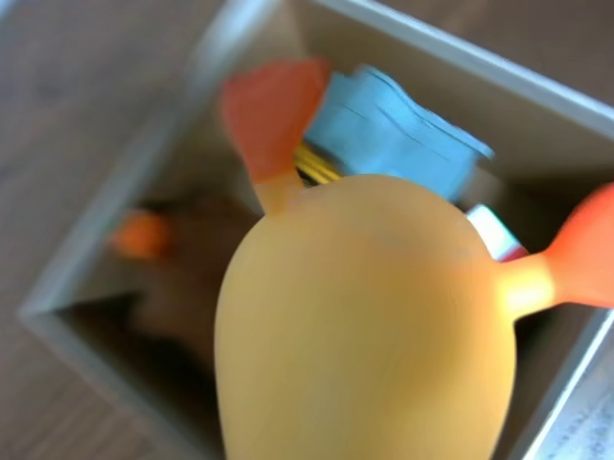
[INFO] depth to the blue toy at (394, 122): 190mm
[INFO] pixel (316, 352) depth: 84mm
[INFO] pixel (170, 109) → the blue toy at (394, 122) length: 102mm
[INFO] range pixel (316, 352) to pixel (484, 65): 132mm
